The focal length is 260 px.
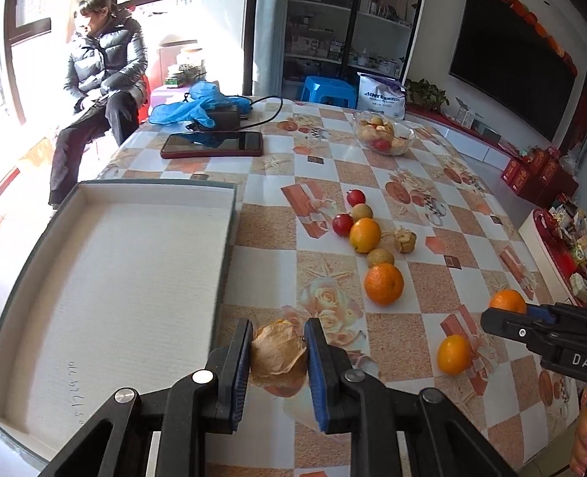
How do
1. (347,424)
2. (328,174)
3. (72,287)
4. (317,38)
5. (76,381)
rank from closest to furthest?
(347,424) < (76,381) < (72,287) < (328,174) < (317,38)

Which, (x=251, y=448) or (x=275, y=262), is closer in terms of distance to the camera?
(x=251, y=448)

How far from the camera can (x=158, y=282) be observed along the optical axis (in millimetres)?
212

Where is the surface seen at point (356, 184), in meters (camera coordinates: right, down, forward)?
(0.091, -0.078, 0.363)

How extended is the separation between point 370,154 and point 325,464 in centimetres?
45.0

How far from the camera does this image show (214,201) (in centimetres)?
28.1

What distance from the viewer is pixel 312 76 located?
1439 millimetres

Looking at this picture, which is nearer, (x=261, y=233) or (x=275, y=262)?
(x=275, y=262)

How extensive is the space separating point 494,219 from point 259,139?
443 mm

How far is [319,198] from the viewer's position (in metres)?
0.327

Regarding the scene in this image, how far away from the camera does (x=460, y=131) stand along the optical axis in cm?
180.5

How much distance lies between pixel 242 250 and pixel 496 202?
0.504 m

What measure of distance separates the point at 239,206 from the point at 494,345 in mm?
340

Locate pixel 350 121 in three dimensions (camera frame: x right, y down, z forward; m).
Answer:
(0.133, -0.270, 0.550)

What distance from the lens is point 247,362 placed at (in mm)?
92

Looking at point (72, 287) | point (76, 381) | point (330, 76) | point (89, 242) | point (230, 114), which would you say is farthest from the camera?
point (330, 76)

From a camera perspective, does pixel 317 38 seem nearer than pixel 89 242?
No

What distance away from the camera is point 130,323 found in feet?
0.585

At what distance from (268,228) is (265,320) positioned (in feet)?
0.354

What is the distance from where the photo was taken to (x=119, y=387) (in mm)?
141

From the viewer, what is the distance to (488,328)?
5.60 inches

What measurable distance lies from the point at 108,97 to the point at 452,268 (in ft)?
4.588

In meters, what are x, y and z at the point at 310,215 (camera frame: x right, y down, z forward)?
(0.020, -0.027, 0.302)
